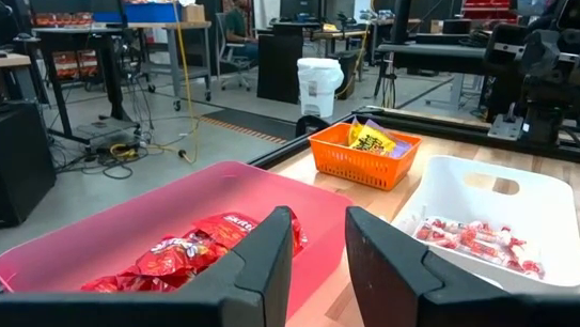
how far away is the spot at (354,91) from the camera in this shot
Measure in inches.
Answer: 178.3 inches or so.
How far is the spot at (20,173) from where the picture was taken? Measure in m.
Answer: I'd estimate 2.010 meters.
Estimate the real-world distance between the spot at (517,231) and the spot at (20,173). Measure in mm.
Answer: ~2456 millimeters
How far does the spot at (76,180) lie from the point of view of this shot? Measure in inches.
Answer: It's roughly 97.2 inches from the lens.
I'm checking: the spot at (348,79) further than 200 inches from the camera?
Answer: No
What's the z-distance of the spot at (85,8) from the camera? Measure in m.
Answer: Its depth is about 2.772 meters.
